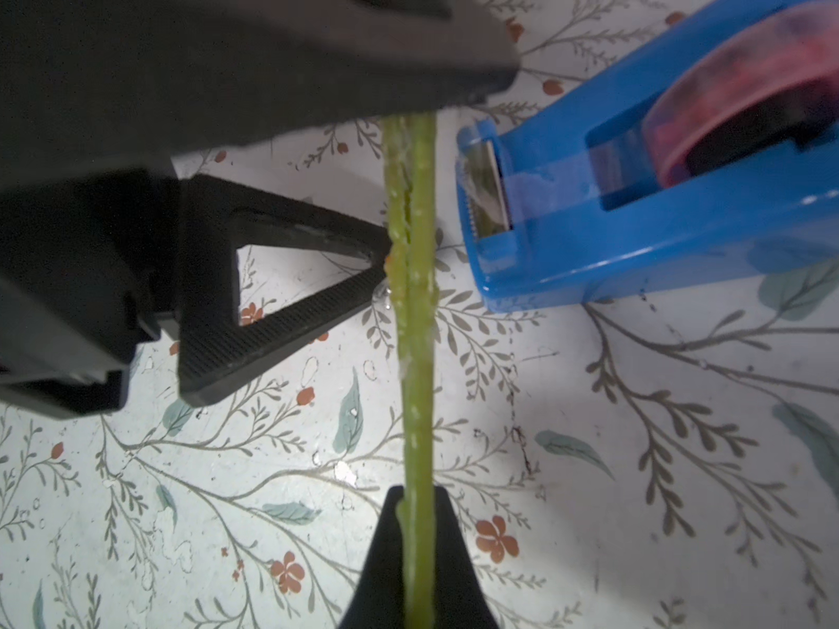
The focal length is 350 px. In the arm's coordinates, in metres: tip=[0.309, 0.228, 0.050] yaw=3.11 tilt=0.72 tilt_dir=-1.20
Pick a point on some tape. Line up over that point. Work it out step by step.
Tape: pixel (768, 71)
Going straight down, the gripper lands at: (452, 474)
Error right in the picture ≈ 0.079 m
Error up in the picture ≈ 0.090 m
Picture right, in the arm's axes = (cos(yaw), sin(yaw)) = (cos(3.11), sin(3.11)) = (-1.000, 0.032)
Picture up, in the arm's axes = (-sin(yaw), cos(yaw)) = (-0.032, -1.000)
Move = error right × picture right + error up × picture up = 0.079 × (-1.000, 0.032) + 0.090 × (-0.032, -1.000) = (-0.082, -0.087) m
New position = tip + move = (0.309, 0.228) + (-0.082, -0.087) = (0.227, 0.141) m
Length of the move = √((-0.082)² + (-0.087)²) = 0.120 m
Lined up already (within 0.02 m)? 0.120 ≥ 0.02, so no
